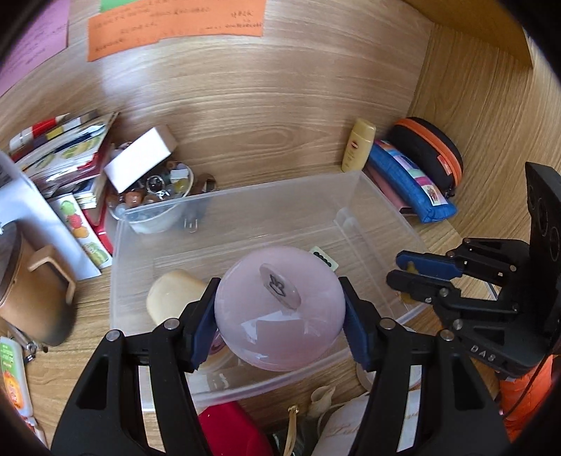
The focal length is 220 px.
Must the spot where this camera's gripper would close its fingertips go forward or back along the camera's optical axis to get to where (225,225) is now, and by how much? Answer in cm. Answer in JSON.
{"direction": "forward", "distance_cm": 8.9}

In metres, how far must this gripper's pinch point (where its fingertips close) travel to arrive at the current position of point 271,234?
0.12

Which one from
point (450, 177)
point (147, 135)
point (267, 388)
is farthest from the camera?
point (450, 177)

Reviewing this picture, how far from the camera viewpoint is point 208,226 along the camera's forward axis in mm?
213

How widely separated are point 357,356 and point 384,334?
0.046ft

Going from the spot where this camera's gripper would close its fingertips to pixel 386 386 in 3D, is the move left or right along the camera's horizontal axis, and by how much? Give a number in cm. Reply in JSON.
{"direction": "right", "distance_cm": 3.1}

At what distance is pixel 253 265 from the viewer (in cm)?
9.9

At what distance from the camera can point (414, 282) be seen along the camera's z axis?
0.13 metres

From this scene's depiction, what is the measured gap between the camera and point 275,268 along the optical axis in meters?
0.10

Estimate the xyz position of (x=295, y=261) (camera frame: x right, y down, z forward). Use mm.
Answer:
(7, 16, 102)

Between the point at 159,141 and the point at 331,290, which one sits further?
the point at 159,141

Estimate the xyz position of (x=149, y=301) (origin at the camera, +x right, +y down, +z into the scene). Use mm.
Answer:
(-95, 54, 130)

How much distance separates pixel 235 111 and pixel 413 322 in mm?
334

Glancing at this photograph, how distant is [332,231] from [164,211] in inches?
7.64

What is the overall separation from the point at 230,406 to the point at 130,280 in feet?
0.40

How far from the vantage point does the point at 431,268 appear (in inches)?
5.55

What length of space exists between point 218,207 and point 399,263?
16.9 cm

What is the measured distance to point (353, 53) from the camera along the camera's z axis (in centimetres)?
22.8

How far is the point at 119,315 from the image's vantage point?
104 millimetres

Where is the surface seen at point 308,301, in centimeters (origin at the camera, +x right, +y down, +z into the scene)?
(1.2, 3.2, 8.8)

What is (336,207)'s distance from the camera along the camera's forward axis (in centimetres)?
26.1

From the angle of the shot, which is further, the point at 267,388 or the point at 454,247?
the point at 454,247

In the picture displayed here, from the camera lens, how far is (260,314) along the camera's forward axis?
0.08 m

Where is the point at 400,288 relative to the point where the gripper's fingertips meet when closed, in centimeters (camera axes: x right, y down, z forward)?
(9.1, 1.2, 1.1)

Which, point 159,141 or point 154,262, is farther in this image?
point 154,262

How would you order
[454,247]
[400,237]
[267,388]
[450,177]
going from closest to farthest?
[267,388] < [400,237] < [450,177] < [454,247]

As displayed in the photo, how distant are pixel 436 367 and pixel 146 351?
0.11m
